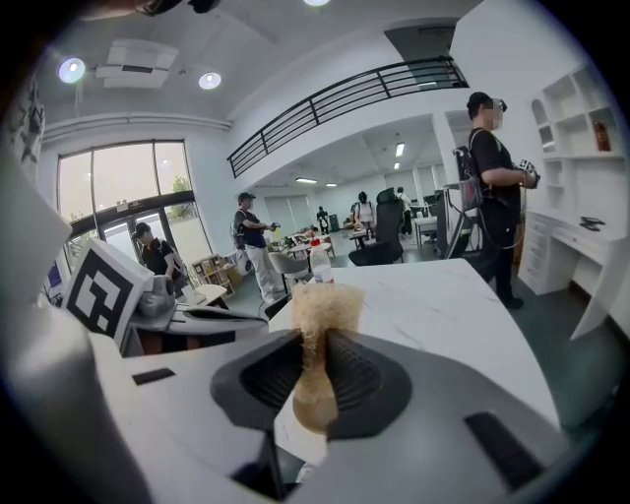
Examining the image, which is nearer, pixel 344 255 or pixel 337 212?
pixel 344 255

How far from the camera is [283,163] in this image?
2977 mm

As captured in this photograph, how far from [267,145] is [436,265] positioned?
165.02 inches

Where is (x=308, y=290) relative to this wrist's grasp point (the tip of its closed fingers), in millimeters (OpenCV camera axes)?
(1, -26, 4)

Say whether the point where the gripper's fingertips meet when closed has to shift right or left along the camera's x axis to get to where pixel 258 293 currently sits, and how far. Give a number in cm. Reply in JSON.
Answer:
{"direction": "left", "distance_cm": 107.0}

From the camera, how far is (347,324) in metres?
0.106

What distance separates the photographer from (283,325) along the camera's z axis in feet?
1.427

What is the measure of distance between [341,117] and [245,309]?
378.4 centimetres

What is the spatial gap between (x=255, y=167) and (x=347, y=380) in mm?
4304

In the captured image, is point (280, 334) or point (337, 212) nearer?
point (280, 334)

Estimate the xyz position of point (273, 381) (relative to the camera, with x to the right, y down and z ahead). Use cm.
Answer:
(-2.5, 7.2, 6.8)

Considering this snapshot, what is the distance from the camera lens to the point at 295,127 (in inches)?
105.79

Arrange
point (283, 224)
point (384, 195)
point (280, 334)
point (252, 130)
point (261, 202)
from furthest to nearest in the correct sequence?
point (283, 224) → point (261, 202) → point (252, 130) → point (384, 195) → point (280, 334)

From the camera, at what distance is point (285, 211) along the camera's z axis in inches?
213.47

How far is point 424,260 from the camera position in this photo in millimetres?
2020

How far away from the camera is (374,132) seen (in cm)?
229.0

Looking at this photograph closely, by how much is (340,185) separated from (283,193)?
7.266 feet

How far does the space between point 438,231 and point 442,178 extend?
4.006 metres

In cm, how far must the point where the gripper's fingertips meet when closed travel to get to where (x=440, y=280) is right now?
53.5

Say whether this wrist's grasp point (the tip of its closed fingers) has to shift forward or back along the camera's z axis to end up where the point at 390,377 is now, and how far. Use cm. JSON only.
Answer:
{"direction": "back", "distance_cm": 6.1}

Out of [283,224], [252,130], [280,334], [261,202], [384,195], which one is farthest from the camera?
[283,224]

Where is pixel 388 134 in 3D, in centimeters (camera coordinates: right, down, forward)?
(146.4, -249.8, 238.0)

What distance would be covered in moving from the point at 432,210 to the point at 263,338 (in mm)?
3116

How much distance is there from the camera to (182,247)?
2961mm

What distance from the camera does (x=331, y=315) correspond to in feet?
0.337

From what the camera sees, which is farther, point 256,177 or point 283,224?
point 283,224

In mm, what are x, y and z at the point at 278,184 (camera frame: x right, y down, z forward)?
(-1301, -2373, 4593)
